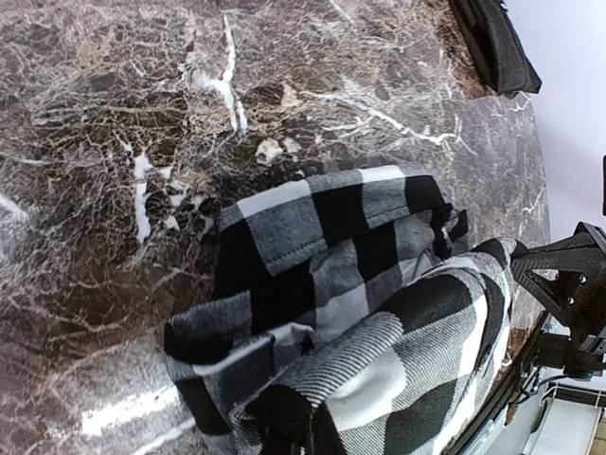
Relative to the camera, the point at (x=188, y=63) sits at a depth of fourteen centimetres.
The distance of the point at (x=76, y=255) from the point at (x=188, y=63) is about eleven centimetres.
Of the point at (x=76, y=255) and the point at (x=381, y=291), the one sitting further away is the point at (x=381, y=291).
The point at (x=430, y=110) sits twenty-six centimetres from the camera.
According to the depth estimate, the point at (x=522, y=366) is forty centimetres from the camera.
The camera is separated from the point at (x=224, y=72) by fifteen centimetres.
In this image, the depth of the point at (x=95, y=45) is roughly twelve centimetres.
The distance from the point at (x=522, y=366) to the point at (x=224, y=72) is fifty-six centimetres.
